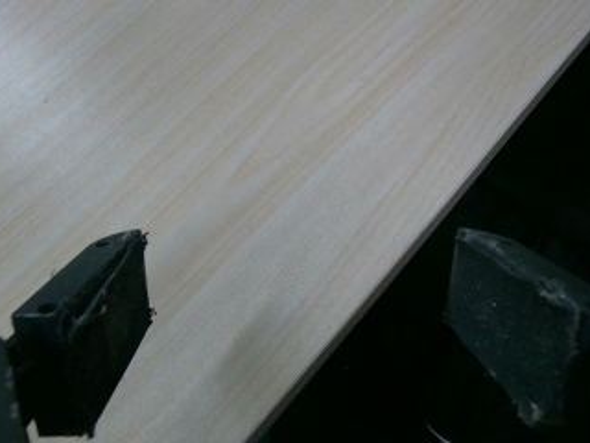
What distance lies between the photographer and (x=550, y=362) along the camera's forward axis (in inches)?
2.79

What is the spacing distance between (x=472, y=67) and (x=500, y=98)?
0.018 meters

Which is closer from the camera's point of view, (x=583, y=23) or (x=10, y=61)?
(x=583, y=23)

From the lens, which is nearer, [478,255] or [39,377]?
[39,377]

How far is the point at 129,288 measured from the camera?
8.3cm

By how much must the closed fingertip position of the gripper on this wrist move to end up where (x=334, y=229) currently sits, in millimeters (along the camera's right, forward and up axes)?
(12, 24, 5)

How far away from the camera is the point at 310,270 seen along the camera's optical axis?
13.3 centimetres

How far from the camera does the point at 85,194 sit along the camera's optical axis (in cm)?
16.1

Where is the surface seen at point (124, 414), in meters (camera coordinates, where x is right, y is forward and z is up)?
(-0.053, 0.120, -0.060)

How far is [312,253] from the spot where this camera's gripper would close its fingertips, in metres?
0.022

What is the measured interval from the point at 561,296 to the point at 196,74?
0.165 m

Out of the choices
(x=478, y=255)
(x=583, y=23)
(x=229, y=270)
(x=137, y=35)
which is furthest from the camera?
(x=137, y=35)

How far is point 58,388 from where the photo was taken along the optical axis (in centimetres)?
6.0

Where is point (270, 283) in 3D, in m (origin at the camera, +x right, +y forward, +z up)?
(-0.008, 0.133, -0.020)

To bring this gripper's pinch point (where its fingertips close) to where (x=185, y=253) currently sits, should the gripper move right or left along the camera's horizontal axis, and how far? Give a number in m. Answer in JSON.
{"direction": "left", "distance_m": 0.041}

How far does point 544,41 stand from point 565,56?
1.0 cm

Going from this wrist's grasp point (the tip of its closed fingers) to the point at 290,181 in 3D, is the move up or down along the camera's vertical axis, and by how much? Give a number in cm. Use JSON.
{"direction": "up", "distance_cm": 2.2}

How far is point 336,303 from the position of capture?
0.127m

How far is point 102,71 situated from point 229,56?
0.219 feet

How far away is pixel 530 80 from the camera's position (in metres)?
0.154

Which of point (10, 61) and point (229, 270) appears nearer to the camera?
point (229, 270)

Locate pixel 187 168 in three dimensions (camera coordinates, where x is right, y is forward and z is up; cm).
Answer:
(-4.4, 15.9, 2.1)

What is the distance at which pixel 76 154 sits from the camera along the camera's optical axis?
0.171 meters

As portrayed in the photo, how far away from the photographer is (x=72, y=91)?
0.191 metres

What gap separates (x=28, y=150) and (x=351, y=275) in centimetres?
15.8

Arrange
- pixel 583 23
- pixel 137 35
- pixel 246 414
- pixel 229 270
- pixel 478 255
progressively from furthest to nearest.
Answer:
1. pixel 137 35
2. pixel 583 23
3. pixel 229 270
4. pixel 246 414
5. pixel 478 255

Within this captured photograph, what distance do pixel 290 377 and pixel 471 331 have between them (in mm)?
53
